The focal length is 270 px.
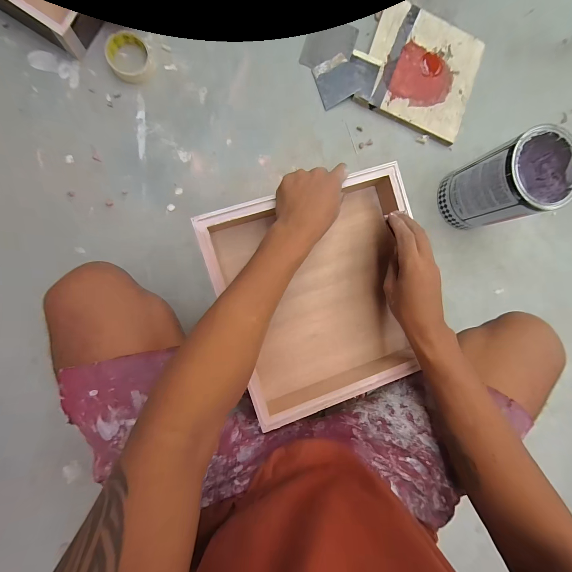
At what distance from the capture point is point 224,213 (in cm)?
36.7

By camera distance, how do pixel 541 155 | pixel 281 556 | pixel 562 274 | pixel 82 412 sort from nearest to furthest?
1. pixel 281 556
2. pixel 82 412
3. pixel 541 155
4. pixel 562 274

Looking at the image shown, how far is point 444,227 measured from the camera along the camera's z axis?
70.9cm

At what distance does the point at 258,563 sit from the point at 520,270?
2.949ft

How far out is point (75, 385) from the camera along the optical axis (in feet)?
1.061

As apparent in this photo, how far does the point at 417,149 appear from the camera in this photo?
2.283ft

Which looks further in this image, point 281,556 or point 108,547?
point 281,556

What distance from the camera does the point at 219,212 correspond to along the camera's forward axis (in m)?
0.368

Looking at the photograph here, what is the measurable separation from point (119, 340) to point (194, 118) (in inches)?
20.60

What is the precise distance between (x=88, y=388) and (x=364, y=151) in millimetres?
723

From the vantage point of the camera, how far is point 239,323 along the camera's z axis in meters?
0.269

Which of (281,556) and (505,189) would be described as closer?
(281,556)

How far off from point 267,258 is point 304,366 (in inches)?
8.78

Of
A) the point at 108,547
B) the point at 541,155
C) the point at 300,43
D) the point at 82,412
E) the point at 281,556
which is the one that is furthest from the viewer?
the point at 300,43

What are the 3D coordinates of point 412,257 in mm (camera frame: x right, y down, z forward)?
(161, -36, 342)

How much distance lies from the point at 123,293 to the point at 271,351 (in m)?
0.228

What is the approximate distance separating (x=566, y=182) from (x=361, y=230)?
48.7 cm

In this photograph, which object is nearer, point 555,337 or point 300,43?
point 555,337

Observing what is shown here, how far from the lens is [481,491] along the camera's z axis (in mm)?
301

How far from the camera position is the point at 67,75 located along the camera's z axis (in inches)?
22.67

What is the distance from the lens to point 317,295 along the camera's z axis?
445 millimetres

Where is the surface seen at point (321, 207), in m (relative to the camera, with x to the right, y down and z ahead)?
(0.045, -0.099, 0.343)

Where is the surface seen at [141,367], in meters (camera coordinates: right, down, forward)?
(-0.178, 0.100, 0.333)
